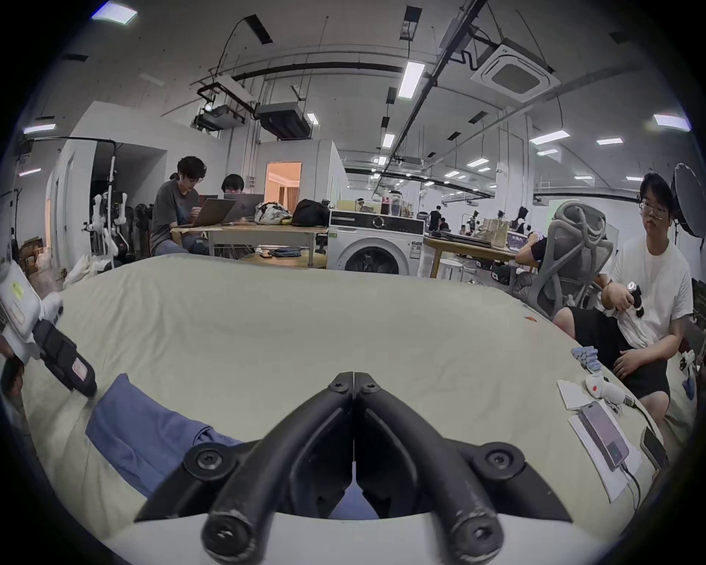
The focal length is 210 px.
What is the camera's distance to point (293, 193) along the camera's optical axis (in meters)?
5.823

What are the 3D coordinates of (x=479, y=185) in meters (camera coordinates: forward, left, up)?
(6.779, -5.018, 3.851)

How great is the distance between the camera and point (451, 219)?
6983mm

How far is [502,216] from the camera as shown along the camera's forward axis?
4084 millimetres

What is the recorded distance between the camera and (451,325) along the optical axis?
0.507 m

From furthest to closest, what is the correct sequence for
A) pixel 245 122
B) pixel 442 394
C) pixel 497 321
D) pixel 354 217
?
pixel 245 122 → pixel 354 217 → pixel 497 321 → pixel 442 394

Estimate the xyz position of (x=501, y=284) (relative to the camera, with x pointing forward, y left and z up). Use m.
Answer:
(3.369, -2.853, -0.033)

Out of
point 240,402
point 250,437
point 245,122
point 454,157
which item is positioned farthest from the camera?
point 454,157

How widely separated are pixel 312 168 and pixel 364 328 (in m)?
6.093

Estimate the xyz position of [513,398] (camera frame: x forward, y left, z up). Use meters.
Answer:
(0.250, -0.273, -0.197)

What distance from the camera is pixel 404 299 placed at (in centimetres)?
66.7

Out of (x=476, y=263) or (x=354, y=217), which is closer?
(x=354, y=217)

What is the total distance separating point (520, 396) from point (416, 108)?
18.058ft

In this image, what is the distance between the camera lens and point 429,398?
0.273 metres

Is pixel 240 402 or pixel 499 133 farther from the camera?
pixel 499 133

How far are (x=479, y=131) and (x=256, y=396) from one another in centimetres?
770.4

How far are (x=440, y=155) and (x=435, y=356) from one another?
9117 mm

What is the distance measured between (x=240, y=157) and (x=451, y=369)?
6.486m

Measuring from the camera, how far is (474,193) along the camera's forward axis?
656.1 centimetres

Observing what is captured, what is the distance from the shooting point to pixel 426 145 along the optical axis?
274.47 inches

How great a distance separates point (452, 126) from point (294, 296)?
29.509 feet

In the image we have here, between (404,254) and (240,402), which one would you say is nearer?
(240,402)

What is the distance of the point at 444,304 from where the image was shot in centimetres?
64.9
